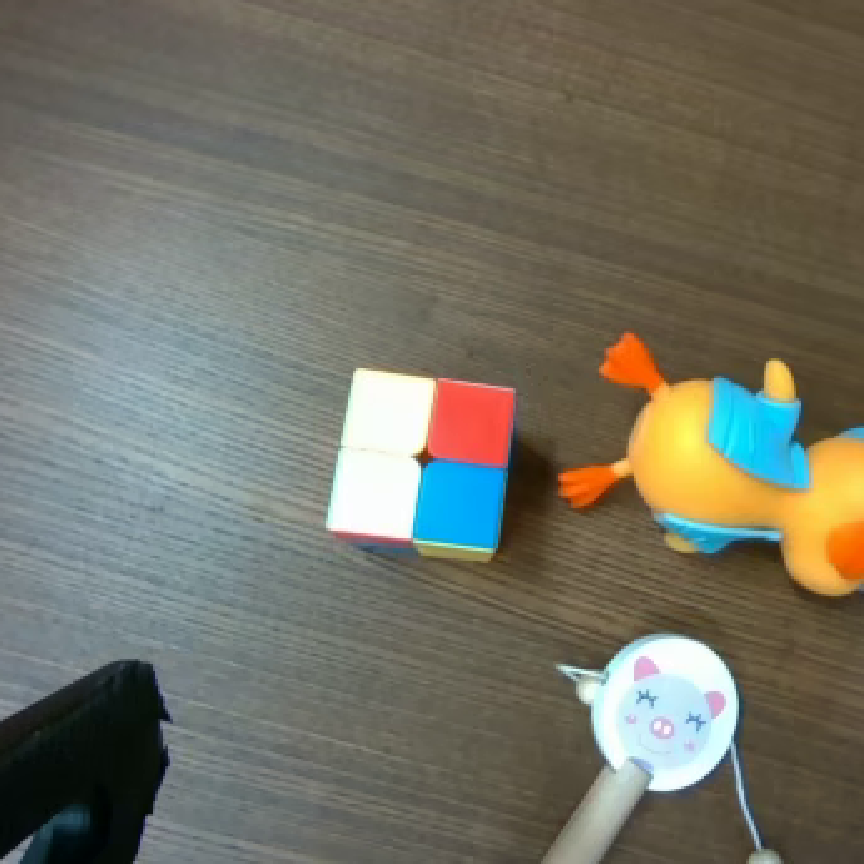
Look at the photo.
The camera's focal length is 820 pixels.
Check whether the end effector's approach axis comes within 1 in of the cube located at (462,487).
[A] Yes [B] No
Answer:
[B]
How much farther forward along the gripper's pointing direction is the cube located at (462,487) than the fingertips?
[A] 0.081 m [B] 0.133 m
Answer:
[B]
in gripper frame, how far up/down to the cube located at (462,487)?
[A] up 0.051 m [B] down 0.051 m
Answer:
[B]
